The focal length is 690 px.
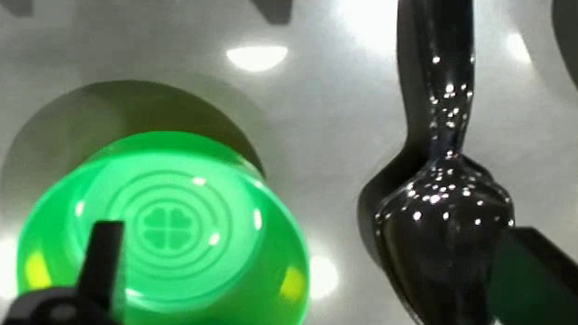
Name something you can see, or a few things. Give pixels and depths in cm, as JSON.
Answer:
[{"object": "black spoon", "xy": [450, 101], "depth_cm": 26.9}]

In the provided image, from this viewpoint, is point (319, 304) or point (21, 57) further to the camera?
point (319, 304)

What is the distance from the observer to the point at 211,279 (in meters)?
0.315

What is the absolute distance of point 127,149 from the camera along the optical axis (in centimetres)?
26.5

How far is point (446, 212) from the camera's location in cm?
28.8

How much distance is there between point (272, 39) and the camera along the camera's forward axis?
0.904 ft

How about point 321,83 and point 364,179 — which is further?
point 364,179

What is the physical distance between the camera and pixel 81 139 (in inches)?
11.33

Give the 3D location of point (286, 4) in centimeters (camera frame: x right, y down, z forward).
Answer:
(-0.2, -6.1, 27.0)

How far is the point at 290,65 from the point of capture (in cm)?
28.1

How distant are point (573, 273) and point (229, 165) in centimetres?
13.5

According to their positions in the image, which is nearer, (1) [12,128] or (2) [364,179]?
(1) [12,128]

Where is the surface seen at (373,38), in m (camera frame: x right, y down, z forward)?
(0.032, -0.049, 0.280)

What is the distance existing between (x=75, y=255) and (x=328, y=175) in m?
0.119

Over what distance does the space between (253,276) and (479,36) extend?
0.451ft

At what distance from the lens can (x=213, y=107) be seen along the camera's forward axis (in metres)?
0.286

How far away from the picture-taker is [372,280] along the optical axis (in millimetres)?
334

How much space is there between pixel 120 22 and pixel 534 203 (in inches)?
7.72
